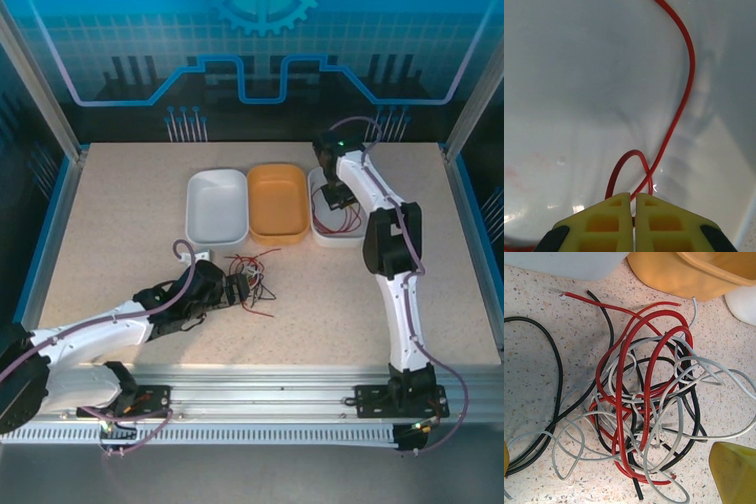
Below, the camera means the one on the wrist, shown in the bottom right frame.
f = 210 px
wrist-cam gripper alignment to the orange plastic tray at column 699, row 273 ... right: 3 inches and up: 3 inches
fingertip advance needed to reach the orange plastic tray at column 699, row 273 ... 6 inches
